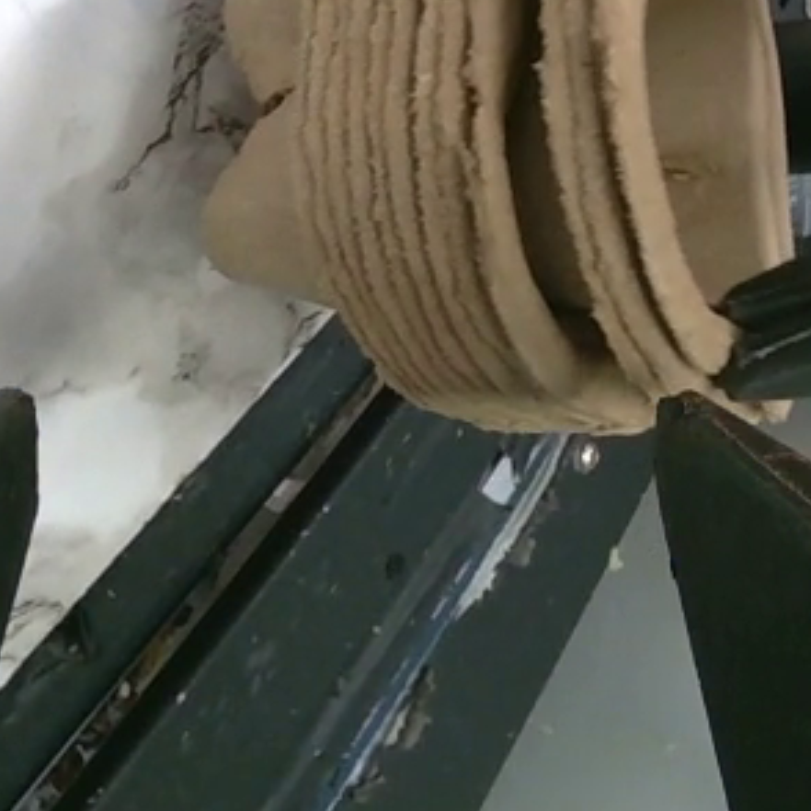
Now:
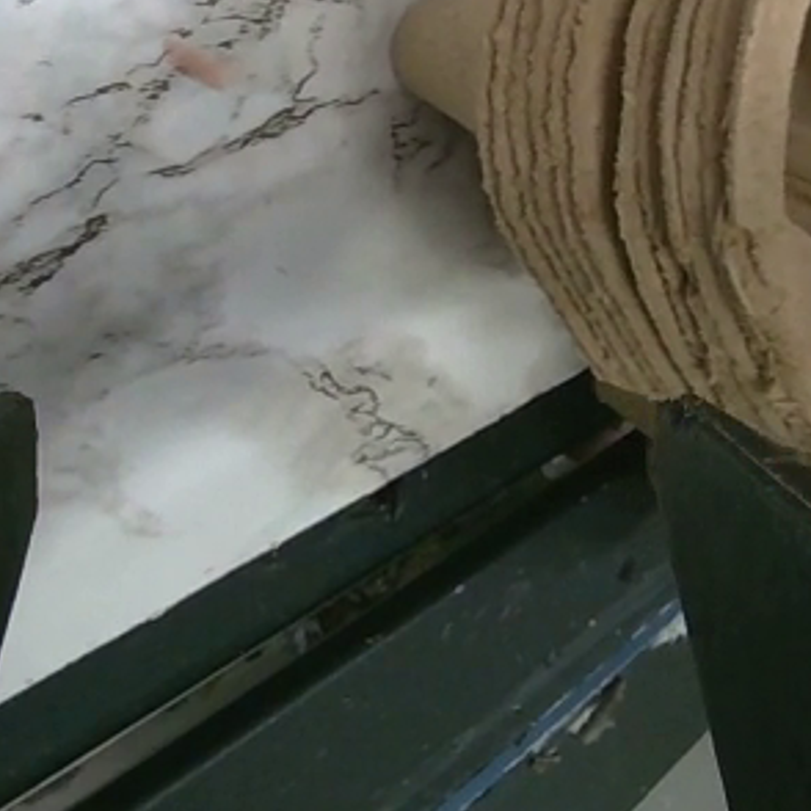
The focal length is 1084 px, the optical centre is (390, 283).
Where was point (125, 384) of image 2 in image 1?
out of view
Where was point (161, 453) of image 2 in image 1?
out of view
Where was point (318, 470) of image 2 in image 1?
out of view
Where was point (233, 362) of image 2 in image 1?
out of view
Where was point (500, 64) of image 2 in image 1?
moved
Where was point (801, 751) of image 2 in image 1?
on the gripper
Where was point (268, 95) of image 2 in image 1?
out of view
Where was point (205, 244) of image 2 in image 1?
out of view
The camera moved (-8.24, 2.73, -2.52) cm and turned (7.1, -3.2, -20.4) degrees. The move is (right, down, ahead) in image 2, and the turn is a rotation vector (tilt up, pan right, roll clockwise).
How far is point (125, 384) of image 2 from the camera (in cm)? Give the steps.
Match in image 1: out of view, so can't triangulate
Estimated depth ≈ 17.2 cm
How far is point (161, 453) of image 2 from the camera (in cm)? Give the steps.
Match in image 1: out of view, so can't triangulate
Estimated depth ≈ 18.0 cm
